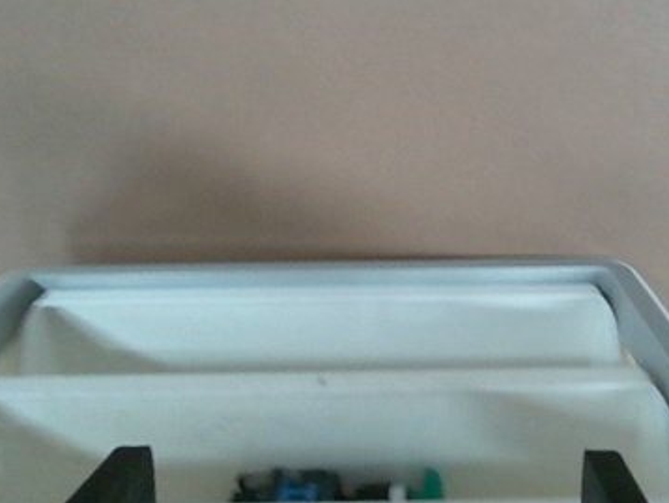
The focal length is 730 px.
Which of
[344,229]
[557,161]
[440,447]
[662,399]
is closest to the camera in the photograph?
[662,399]

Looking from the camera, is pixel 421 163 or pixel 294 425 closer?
pixel 294 425

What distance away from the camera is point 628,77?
0.292m

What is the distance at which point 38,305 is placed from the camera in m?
0.332

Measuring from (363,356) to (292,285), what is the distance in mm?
45

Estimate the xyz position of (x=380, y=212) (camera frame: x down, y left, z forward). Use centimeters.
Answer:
(-1.8, -2.1, 32.9)

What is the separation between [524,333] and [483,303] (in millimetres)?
23

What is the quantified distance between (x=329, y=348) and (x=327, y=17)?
144 mm

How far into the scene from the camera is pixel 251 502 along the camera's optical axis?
0.275 m

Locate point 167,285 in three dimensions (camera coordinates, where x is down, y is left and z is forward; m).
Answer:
(0.015, 0.073, 0.333)

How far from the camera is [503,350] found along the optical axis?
1.051ft

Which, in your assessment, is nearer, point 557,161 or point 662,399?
point 662,399

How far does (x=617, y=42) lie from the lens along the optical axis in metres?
0.286

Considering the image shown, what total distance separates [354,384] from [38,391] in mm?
113

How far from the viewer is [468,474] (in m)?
0.273

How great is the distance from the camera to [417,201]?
12.80 inches

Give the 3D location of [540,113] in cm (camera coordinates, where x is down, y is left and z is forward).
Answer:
(-6.0, -8.9, 30.2)

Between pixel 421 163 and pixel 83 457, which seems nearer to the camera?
pixel 83 457

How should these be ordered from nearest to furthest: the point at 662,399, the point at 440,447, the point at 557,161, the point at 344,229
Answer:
the point at 662,399
the point at 440,447
the point at 557,161
the point at 344,229

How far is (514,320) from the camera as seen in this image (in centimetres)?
31.6

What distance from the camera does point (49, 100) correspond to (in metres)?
0.324

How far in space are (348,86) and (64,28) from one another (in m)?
0.120

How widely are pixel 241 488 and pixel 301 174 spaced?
0.132m
